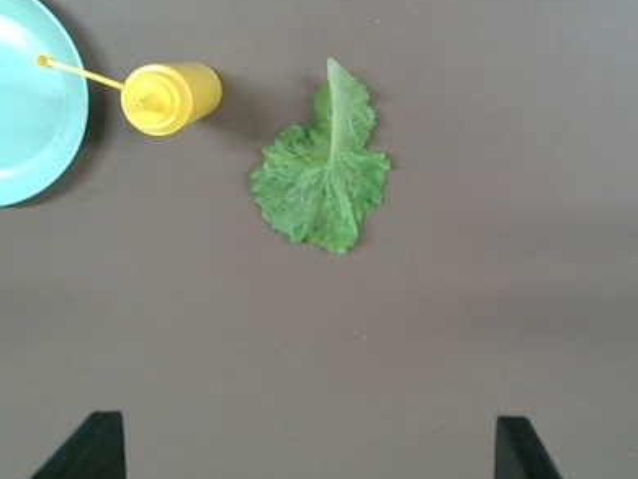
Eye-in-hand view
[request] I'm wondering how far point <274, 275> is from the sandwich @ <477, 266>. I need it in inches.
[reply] Not in the image
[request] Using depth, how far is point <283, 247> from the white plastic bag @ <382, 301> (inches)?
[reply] Not found
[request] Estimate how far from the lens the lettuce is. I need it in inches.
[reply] About 22.1 inches
